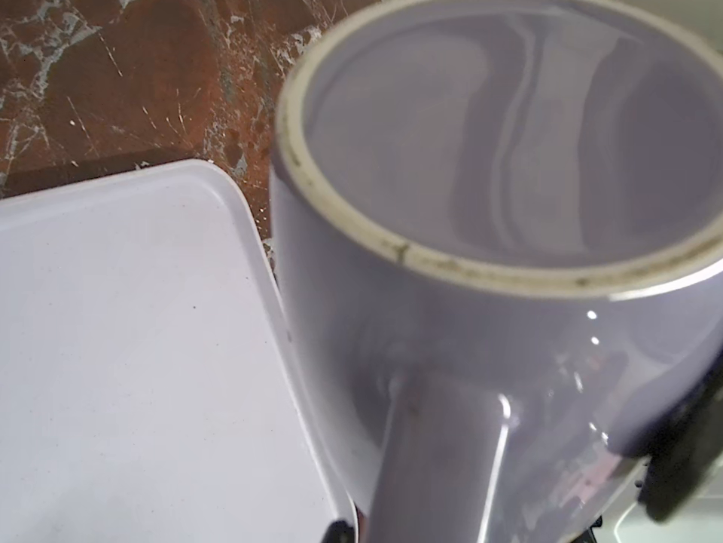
The distance from the camera to pixel (12, 123) comes out to 23 cm.
Of the two, pixel (65, 317) and pixel (281, 542), the farther is pixel (281, 542).
Pixel (125, 539) is at a depth of 23 cm.
From the lens, pixel (68, 338) is about 23 cm away.
